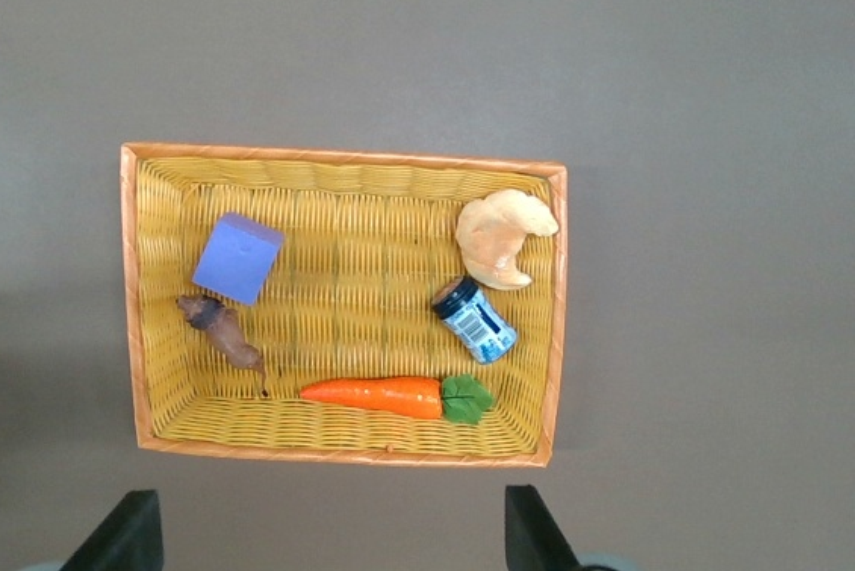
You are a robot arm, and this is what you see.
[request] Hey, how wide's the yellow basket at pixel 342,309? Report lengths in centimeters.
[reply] 39.4 centimeters.
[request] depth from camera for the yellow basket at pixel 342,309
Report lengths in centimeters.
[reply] 59.1 centimeters.
